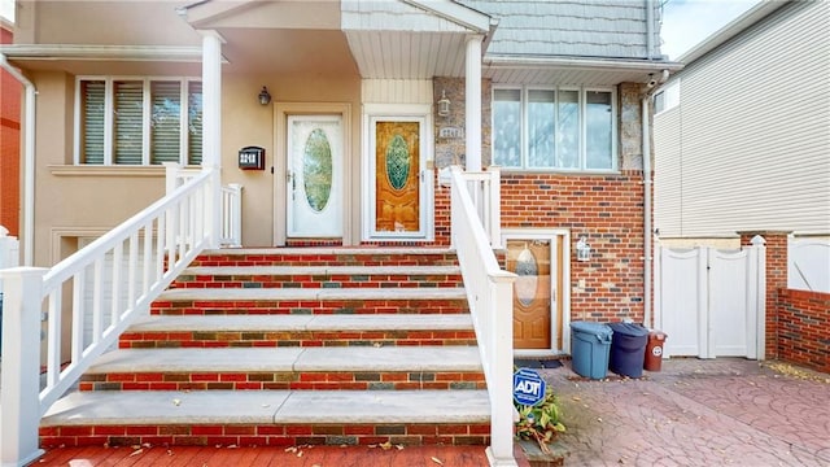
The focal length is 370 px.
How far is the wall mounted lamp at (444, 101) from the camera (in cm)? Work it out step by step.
Endpoints: (444, 90), (444, 116)
Real size ~ 38.5 cm
Apparent size = 116 - 90 = 26 px
Depth = focal length * real size / apparent size = 370 * 38.5 / 26 = 547.9 cm
